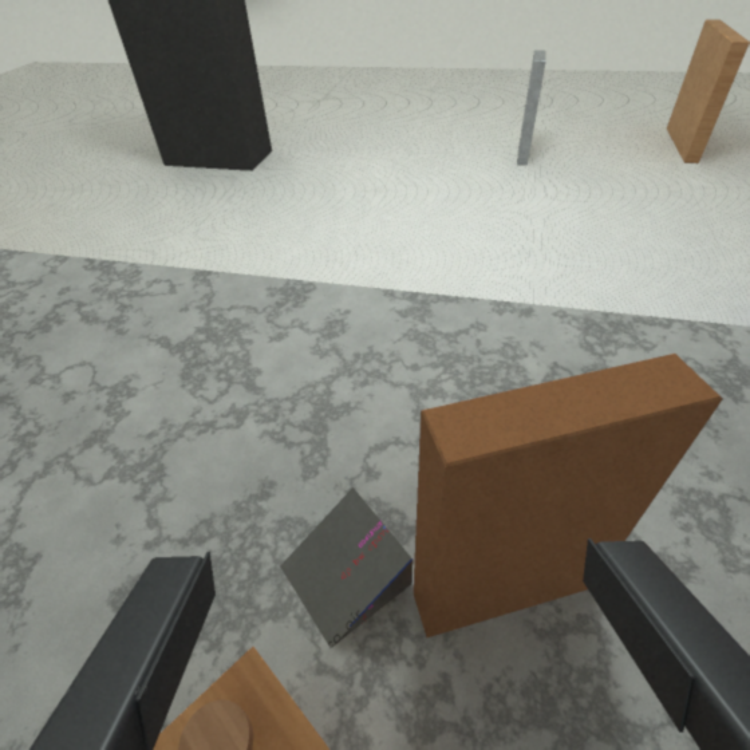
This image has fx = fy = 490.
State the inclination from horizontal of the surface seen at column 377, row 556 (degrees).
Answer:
30
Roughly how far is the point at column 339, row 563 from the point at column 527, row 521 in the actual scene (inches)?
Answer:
5
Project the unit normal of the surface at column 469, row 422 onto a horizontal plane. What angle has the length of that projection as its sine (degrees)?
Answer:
0
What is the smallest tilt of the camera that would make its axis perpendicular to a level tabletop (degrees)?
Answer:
45
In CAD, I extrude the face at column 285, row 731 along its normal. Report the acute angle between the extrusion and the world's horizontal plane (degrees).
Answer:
90
